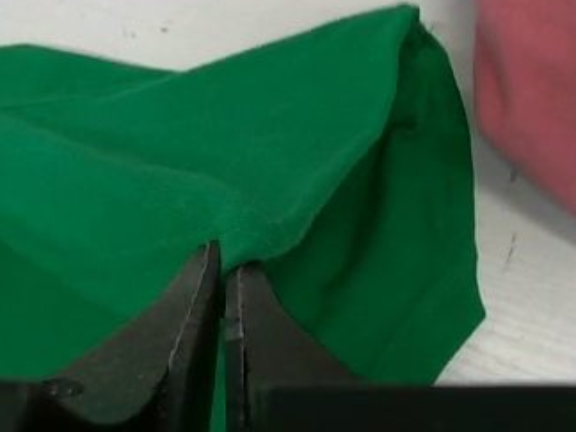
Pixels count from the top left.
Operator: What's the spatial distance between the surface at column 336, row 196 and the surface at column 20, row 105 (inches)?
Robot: ~5.9 in
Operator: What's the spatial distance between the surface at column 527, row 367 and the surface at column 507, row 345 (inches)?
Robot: ~0.4 in
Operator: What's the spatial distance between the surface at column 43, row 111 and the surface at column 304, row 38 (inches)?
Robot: ~4.7 in
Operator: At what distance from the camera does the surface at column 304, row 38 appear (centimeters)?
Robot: ~29.8 cm
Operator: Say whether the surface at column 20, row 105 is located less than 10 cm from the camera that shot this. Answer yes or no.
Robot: No
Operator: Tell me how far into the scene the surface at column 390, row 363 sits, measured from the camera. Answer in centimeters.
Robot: ~26.8 cm
